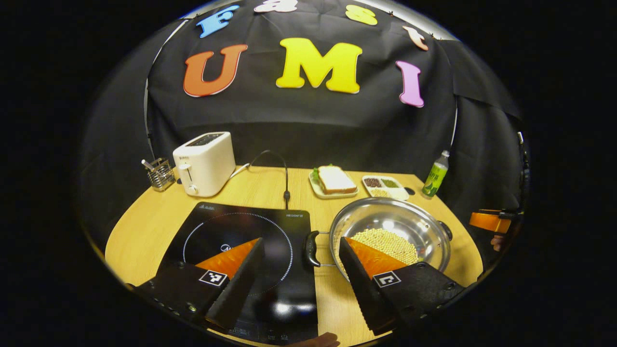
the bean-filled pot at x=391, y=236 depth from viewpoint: 278 millimetres
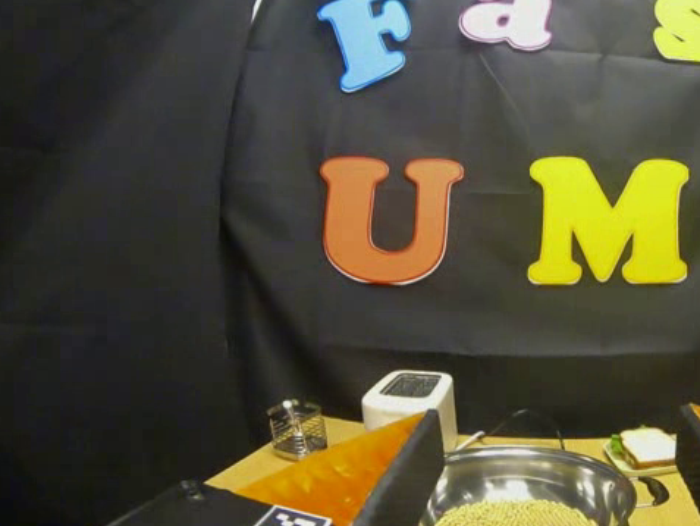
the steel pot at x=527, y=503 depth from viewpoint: 504 millimetres
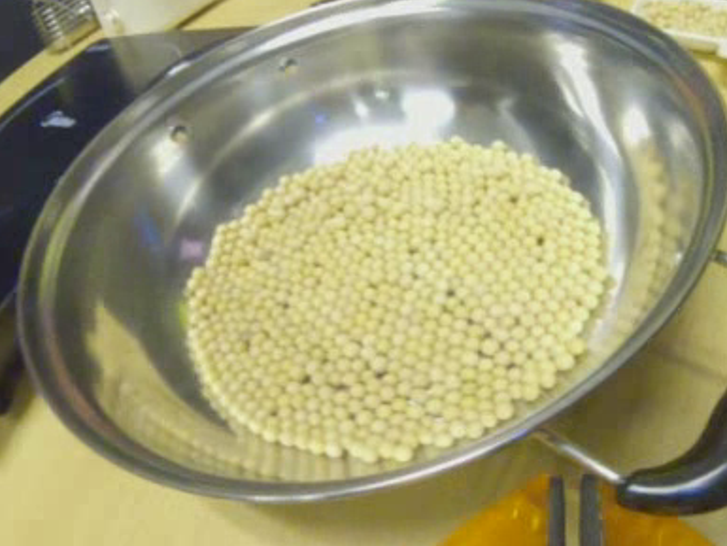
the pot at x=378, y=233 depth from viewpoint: 268 millimetres
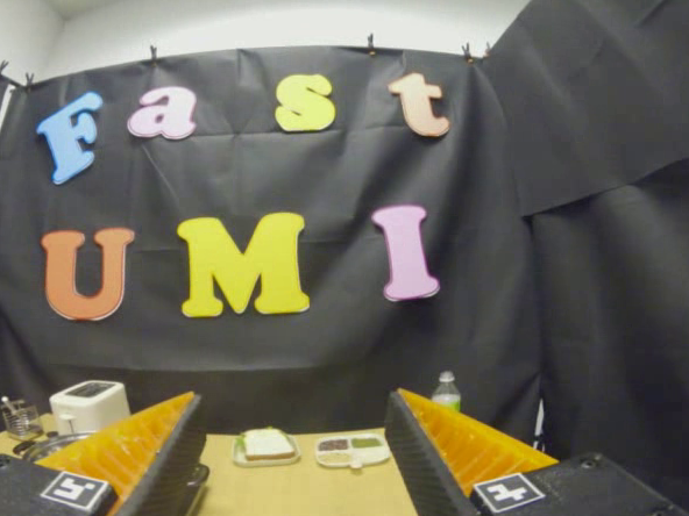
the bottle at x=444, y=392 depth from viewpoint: 701 millimetres
